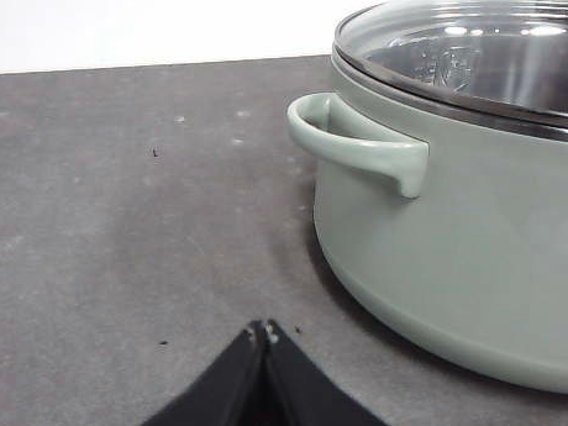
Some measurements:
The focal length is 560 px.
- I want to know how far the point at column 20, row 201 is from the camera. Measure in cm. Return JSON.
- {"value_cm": 43.0}
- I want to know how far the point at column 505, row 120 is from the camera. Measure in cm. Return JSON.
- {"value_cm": 20.6}
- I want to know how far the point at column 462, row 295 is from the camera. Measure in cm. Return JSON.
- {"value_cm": 24.3}
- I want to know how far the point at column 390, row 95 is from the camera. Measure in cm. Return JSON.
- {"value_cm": 23.7}
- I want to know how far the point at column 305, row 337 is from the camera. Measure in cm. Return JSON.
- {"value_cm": 30.3}
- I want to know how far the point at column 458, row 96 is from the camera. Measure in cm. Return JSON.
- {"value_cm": 21.6}
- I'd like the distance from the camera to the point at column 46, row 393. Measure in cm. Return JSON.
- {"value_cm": 26.8}
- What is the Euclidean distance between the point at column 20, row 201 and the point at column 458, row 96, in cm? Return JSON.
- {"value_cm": 34.6}
